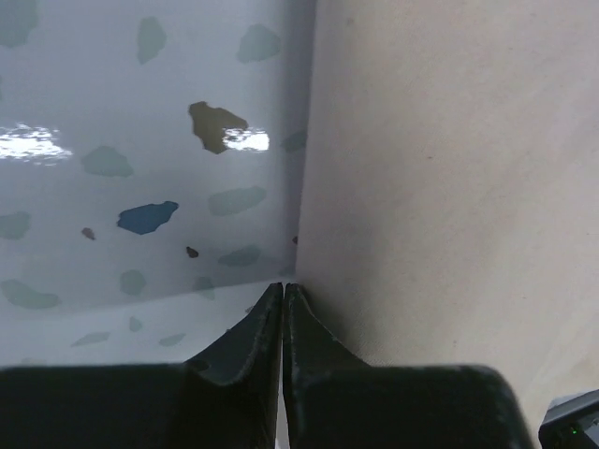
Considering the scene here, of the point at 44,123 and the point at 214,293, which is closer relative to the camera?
the point at 44,123

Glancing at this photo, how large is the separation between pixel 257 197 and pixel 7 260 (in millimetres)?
81

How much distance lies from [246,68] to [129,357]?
0.125m

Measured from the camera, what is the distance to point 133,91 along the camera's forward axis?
100mm

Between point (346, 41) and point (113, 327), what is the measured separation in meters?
0.132

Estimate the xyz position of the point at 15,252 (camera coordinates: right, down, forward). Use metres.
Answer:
(-0.090, 0.008, 0.112)

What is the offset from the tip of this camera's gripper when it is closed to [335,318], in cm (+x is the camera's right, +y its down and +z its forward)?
(2.1, 1.4, 0.6)

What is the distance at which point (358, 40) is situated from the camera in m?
0.103

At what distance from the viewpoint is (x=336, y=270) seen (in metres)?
0.143

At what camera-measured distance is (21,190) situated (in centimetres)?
10.3

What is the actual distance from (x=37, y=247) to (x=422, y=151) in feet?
0.424

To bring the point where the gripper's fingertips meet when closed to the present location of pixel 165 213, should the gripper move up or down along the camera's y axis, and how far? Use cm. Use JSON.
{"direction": "up", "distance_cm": 2.9}

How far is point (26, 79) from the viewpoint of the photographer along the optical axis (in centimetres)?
9.0

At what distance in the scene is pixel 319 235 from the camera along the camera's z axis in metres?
0.137

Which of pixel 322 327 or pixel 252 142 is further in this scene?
pixel 252 142

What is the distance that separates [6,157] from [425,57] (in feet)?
0.401

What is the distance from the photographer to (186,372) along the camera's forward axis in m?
0.034

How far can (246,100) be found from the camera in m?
0.113

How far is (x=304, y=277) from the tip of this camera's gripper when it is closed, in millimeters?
9

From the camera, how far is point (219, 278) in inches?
5.79

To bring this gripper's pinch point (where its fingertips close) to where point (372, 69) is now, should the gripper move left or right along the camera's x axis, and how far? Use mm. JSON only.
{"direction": "right", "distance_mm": 28}

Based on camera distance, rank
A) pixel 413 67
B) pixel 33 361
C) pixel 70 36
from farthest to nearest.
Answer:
pixel 33 361, pixel 413 67, pixel 70 36

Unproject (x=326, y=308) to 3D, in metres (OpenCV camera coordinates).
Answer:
(0.009, 0.034, 0.153)

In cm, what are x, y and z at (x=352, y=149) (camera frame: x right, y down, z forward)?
(1.5, -2.5, 11.8)

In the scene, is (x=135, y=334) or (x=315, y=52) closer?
(x=315, y=52)

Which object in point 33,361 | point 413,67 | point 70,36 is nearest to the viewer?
point 70,36

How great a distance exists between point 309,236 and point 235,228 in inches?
1.11
